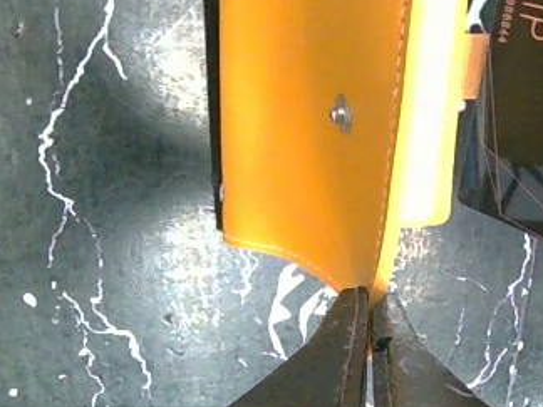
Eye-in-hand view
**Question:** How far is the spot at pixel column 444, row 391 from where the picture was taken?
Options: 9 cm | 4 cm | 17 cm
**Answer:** 9 cm

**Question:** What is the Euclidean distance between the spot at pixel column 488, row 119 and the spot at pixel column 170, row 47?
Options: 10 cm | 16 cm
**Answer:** 10 cm

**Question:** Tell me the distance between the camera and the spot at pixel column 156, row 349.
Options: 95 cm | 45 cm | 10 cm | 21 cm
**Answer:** 21 cm

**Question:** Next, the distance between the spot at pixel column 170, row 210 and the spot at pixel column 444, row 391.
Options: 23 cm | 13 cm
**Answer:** 13 cm

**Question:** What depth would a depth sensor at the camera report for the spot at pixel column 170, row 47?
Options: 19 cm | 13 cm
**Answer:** 19 cm

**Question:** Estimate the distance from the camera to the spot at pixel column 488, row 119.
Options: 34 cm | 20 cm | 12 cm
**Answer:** 20 cm

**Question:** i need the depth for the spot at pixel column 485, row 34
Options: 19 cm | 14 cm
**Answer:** 19 cm

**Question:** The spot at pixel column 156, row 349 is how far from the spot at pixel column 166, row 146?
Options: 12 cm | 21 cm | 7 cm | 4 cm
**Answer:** 7 cm

